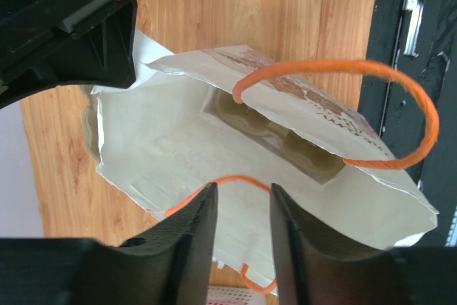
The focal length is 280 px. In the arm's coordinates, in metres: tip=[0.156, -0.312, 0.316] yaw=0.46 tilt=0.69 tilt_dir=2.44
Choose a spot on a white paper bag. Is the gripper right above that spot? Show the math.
White paper bag: pixel (161, 146)
Going straight down, the gripper lands at: (306, 122)
Gap right in the picture ≈ -0.127 m
Gap up in the picture ≈ -0.009 m
Picture right, in the arm's axes = (cos(yaw), sin(yaw)) = (cos(0.46), sin(0.46)) = (0.896, 0.444)
Picture up, in the arm's axes = (-sin(yaw), cos(yaw)) = (-0.444, 0.896)
Move = gap right · picture right + gap up · picture up = -0.127 · (0.896, 0.444) + (-0.009) · (-0.444, 0.896) = (-0.110, -0.064) m
Goal = tip + move = (0.156, -0.312) + (-0.110, -0.064) = (0.046, -0.376) m
Length of the move = √((-0.110)² + (-0.064)²) = 0.127 m
Lined up (within 0.02 m)? 0.127 ≥ 0.02, so no
